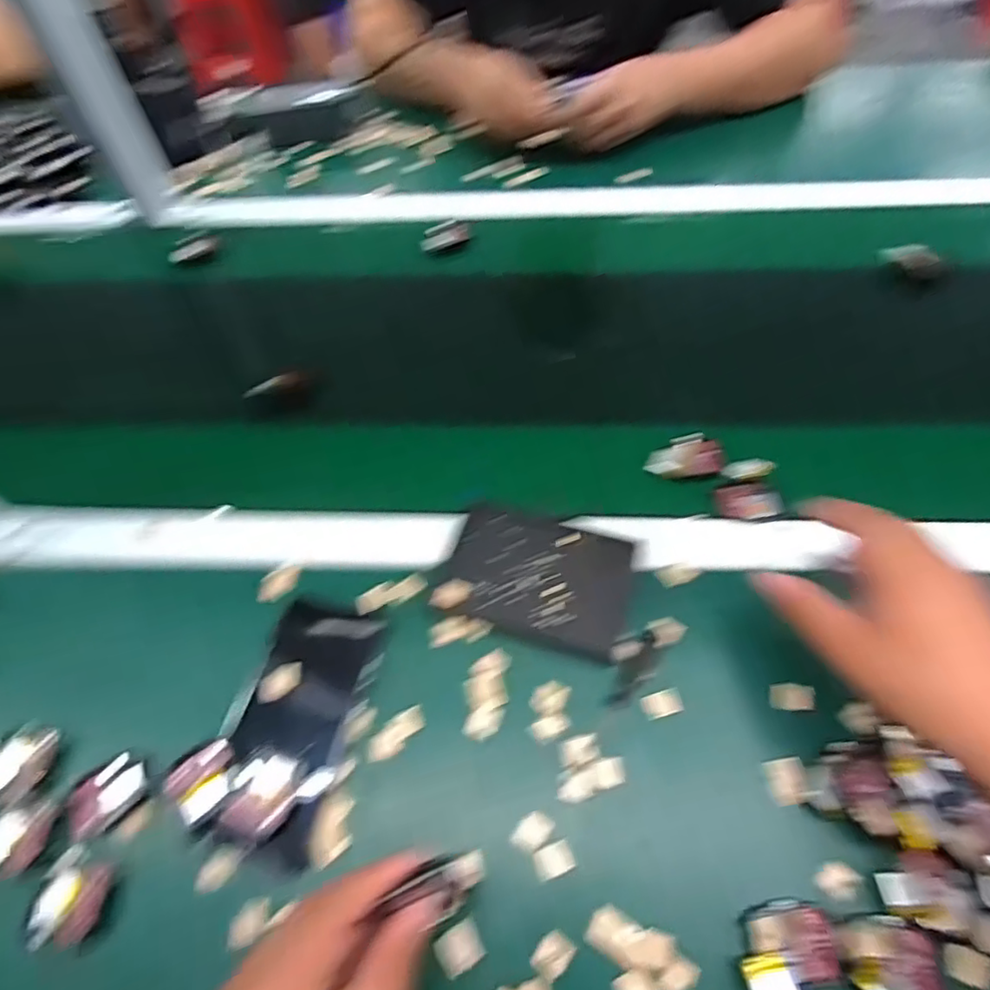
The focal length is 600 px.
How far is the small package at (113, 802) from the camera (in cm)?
38.0
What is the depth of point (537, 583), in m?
0.435
